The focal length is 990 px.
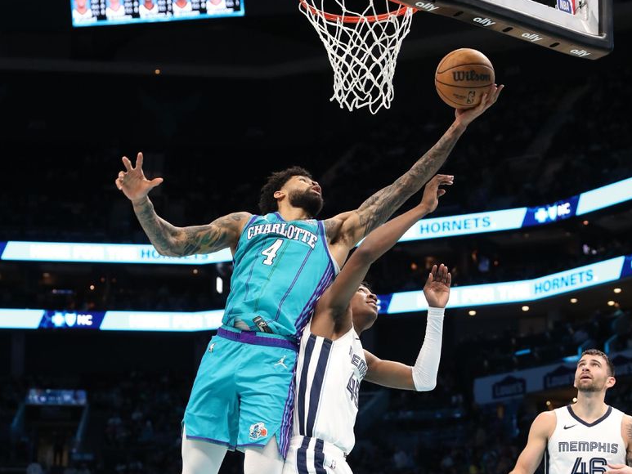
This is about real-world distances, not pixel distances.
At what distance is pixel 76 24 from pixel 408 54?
11.6 meters

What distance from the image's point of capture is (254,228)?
4784mm

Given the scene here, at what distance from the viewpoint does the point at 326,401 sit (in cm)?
446

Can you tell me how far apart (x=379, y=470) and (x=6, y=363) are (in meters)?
15.3

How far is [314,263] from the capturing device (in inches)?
183

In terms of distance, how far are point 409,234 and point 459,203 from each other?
5.75 feet

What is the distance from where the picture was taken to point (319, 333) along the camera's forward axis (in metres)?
4.62

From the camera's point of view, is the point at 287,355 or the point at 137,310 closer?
the point at 287,355

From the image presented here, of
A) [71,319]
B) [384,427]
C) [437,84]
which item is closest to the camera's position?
[437,84]

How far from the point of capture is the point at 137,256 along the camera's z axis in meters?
28.2

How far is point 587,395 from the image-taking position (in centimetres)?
626

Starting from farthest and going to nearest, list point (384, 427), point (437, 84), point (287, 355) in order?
point (384, 427), point (437, 84), point (287, 355)

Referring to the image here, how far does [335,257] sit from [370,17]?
3695 millimetres

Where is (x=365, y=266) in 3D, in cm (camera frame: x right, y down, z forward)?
(22, 13, 437)

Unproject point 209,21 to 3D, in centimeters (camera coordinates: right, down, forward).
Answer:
(-233, -472, 2165)

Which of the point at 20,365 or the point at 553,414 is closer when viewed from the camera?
the point at 553,414

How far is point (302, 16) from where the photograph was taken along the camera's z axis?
85.0 feet

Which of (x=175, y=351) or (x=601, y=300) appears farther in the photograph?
(x=175, y=351)

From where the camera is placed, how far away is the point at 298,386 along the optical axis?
4.45 meters

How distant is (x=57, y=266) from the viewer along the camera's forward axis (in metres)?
30.6

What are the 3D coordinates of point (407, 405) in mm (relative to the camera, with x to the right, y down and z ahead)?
(2173, 4006, 23460)

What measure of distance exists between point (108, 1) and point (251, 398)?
18.9 m

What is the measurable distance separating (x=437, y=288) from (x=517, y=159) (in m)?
22.6
